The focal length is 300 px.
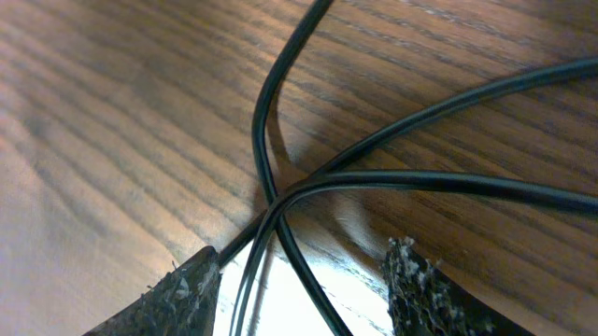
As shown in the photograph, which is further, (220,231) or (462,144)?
(220,231)

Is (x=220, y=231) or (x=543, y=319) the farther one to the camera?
(x=220, y=231)

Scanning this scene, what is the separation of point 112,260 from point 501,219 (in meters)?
0.158

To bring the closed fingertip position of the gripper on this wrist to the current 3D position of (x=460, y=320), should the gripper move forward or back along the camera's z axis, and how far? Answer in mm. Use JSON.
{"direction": "back", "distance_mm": 39}

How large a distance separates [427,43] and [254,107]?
5.9 centimetres

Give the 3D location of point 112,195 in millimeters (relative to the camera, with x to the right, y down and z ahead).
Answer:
(-83, 13, 136)

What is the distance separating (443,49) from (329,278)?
0.269 ft

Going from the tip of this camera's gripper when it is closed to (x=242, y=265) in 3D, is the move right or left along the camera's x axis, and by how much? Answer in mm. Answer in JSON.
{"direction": "left", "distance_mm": 21}

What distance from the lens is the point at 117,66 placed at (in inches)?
4.97

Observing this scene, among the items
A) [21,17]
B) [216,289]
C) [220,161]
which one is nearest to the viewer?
[216,289]

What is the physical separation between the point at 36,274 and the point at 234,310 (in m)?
0.123

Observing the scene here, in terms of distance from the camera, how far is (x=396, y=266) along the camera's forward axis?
8.8 cm

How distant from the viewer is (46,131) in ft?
0.476

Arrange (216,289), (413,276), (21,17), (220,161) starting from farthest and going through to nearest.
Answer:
(21,17) → (220,161) → (216,289) → (413,276)

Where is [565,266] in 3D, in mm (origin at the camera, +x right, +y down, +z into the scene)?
(75, 28, 84)

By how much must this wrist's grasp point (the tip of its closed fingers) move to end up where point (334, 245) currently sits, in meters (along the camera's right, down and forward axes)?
(0.013, -0.007, 0.010)

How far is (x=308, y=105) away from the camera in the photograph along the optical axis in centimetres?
10.2

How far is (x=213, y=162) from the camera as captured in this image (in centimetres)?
11.7

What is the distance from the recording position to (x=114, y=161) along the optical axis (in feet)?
0.437

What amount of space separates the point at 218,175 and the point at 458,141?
8.3 centimetres

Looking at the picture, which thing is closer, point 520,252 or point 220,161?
point 520,252

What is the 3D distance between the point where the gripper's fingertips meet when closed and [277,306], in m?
0.028

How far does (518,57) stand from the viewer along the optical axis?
0.267 feet

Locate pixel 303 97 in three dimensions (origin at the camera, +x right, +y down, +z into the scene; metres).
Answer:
(0.002, -0.023, 0.102)

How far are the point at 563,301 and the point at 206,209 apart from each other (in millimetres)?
118

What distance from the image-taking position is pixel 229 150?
11.4 centimetres

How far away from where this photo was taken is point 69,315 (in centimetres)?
15.7
